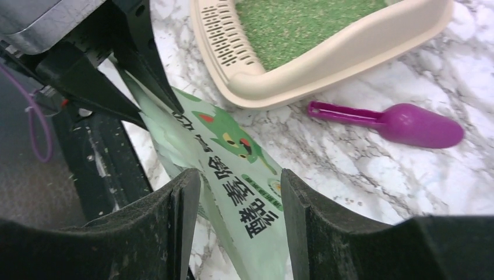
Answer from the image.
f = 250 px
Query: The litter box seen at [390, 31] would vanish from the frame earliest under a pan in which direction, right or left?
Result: left
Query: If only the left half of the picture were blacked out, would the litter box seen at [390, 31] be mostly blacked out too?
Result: no
